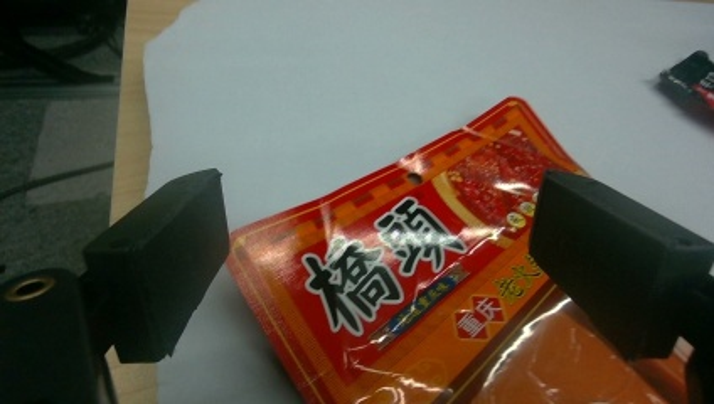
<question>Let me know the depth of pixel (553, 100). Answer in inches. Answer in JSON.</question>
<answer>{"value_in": 10.0}</answer>
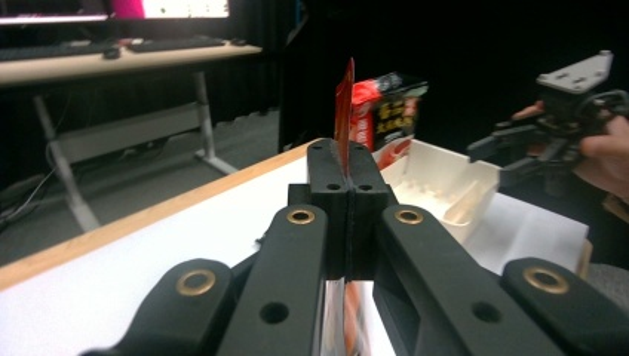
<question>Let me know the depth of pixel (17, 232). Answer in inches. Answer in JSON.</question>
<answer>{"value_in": 57.5}</answer>
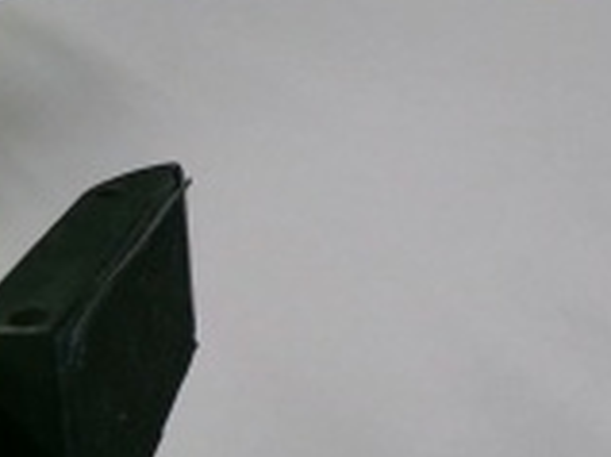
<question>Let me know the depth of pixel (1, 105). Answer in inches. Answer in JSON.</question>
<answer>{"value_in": 17.7}</answer>
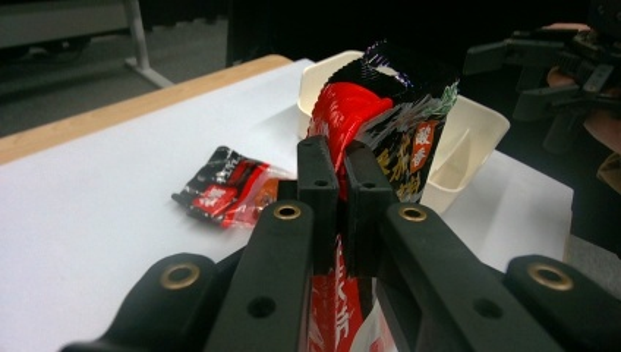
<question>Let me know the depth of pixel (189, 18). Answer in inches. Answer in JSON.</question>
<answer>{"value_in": 90.6}</answer>
